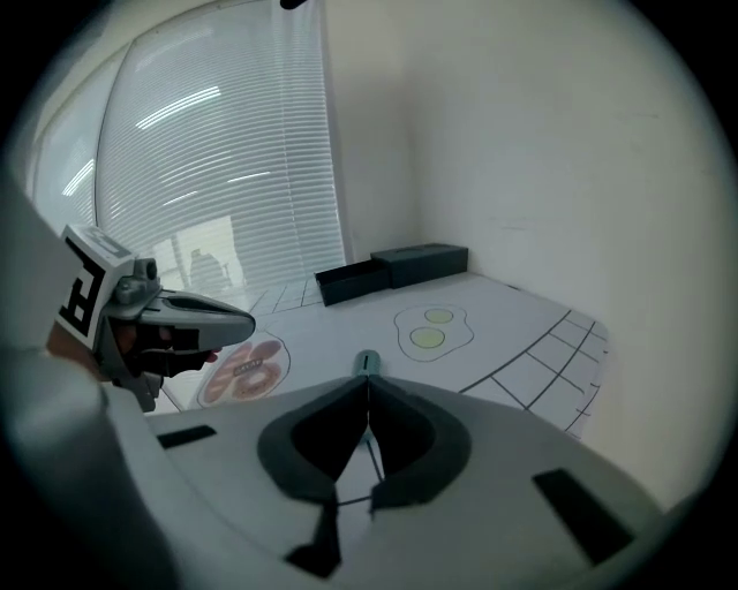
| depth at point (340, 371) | 19.3 centimetres |
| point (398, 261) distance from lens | 37.7 centimetres |
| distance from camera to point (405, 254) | 43.1 centimetres |
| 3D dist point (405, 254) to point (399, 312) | 19.1 centimetres |
